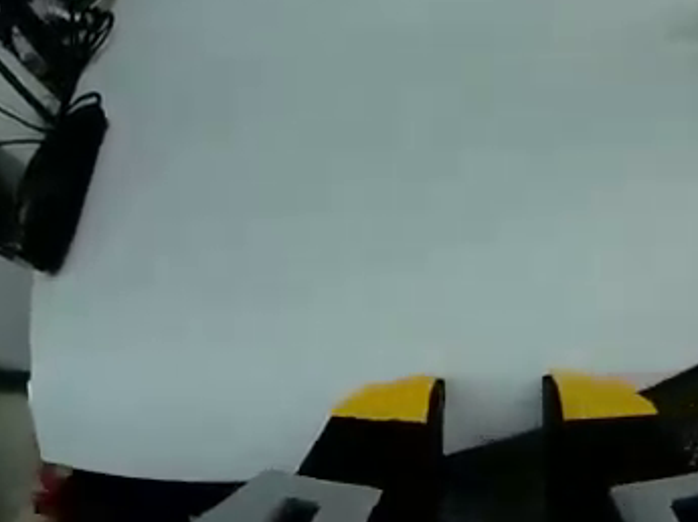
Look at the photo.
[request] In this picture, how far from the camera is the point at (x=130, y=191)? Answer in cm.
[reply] Approximately 22 cm
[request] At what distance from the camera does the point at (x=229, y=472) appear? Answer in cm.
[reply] Approximately 15 cm
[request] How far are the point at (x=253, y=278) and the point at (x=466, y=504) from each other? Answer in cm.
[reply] Approximately 11 cm
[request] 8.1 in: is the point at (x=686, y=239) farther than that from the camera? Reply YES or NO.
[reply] NO
